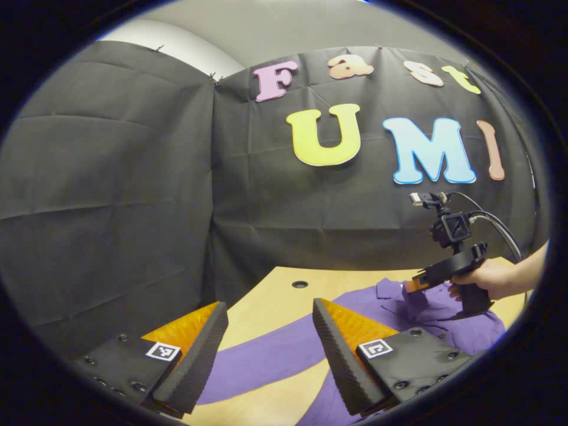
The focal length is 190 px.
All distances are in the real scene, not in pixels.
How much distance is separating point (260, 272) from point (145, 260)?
1.899 feet

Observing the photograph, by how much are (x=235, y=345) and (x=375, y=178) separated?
776 millimetres

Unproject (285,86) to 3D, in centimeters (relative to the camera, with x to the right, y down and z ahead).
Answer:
(2.9, -86.6, 89.7)

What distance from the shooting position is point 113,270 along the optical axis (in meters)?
0.481

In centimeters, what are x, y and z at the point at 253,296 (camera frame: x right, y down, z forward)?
(-9.0, 29.1, 52.7)

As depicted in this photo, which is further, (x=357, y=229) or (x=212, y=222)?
(x=212, y=222)

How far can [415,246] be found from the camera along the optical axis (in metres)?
0.632

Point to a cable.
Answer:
(503,233)

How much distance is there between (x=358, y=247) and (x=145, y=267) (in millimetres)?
928

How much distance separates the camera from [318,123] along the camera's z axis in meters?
0.817

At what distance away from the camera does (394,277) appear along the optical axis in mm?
575

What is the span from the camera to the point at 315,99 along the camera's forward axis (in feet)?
2.697

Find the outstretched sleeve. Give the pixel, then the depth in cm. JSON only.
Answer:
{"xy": [269, 355], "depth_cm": 27.2}

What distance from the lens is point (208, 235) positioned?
1.059 meters

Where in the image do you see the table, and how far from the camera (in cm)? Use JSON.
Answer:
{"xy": [269, 284], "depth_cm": 60.9}

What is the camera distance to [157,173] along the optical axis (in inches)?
28.75

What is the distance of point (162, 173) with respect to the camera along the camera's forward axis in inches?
29.93

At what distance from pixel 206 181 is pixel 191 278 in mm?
656

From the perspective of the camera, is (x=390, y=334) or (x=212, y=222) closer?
(x=390, y=334)
